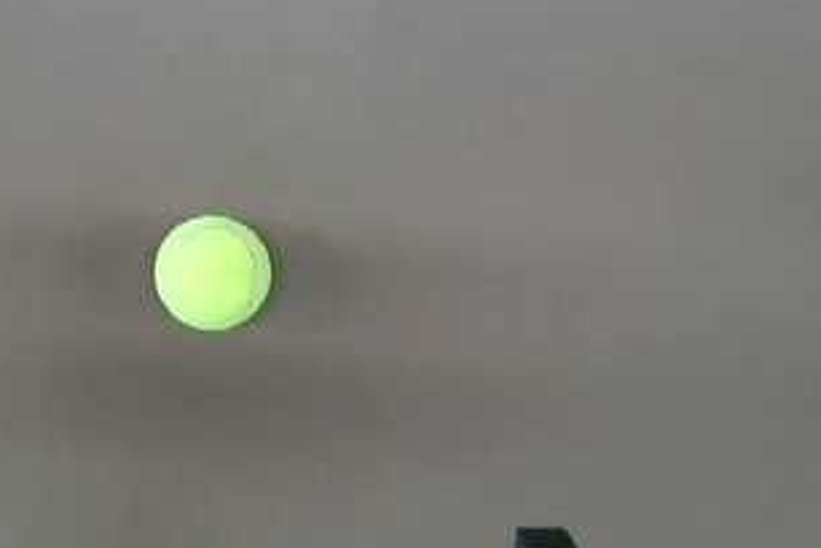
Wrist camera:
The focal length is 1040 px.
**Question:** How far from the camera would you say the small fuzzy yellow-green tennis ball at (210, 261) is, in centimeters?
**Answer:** 57.1

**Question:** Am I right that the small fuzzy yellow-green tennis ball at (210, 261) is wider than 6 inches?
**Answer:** Nope

